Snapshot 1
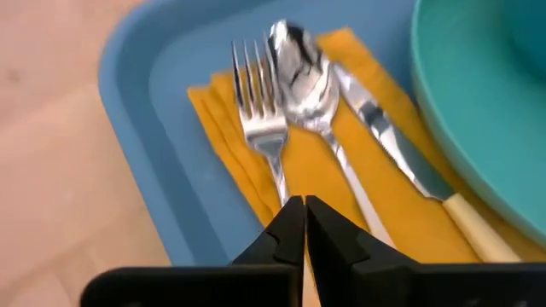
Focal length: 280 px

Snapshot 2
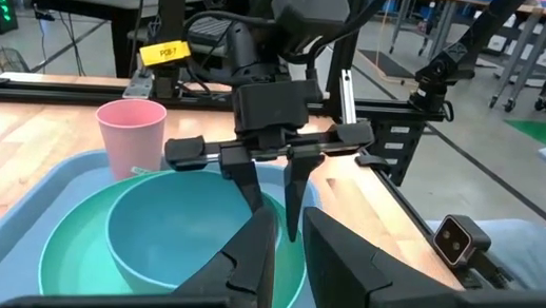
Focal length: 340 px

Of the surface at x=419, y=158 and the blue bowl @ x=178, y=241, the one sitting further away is the surface at x=419, y=158.
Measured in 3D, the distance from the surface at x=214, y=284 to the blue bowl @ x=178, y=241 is 0.308 m.
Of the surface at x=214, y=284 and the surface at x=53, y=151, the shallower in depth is the surface at x=214, y=284.
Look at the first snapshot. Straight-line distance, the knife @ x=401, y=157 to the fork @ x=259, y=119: 0.084 m.
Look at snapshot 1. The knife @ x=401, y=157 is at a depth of 0.158 m.
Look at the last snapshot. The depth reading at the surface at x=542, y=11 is 3.233 m.
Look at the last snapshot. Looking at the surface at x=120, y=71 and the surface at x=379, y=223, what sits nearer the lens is the surface at x=379, y=223.
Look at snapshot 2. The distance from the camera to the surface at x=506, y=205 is 2.064 m.
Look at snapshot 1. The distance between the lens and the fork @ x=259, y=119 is 0.154 m.
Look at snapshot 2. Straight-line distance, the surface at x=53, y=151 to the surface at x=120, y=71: 0.674 m.
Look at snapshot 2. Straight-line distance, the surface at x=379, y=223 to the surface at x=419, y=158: 2.160 m.
